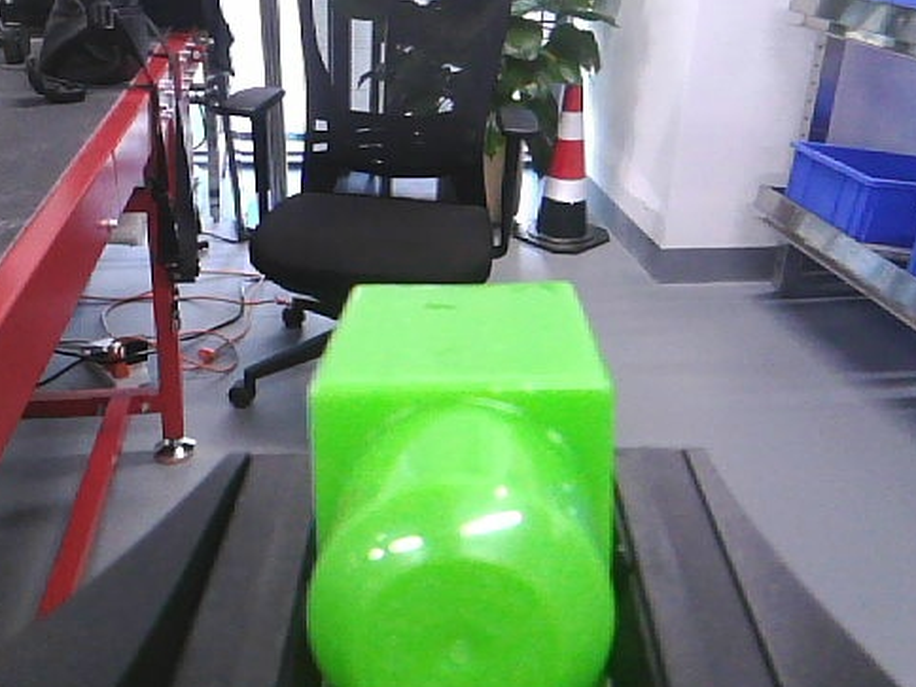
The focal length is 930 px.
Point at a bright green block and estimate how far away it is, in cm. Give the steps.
Pixel: (455, 381)
Edge pixels: (315, 511), (616, 511)
Size in pixels = 616 − 315 = 301 px
True size ≈ 3.0 cm
Depth = focal length × true size / size in pixels = 930 × 3.0 / 301 = 9.3 cm
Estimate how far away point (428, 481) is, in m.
0.082
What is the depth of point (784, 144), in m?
2.971
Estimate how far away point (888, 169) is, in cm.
267.8
